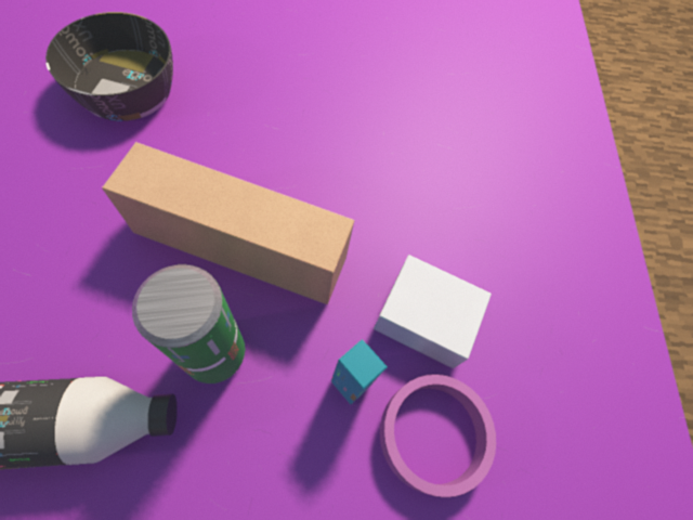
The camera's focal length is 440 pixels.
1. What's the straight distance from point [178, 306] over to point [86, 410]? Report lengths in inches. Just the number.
4.6
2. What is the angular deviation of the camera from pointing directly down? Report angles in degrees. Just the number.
26
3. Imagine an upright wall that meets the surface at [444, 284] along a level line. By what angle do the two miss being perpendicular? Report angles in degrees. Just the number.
0
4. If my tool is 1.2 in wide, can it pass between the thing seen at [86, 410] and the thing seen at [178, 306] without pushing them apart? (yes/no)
no
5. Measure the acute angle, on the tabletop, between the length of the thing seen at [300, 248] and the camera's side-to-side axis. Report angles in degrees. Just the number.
20
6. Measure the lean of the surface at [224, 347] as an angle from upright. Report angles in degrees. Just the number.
0
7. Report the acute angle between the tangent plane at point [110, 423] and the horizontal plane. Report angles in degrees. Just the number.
31
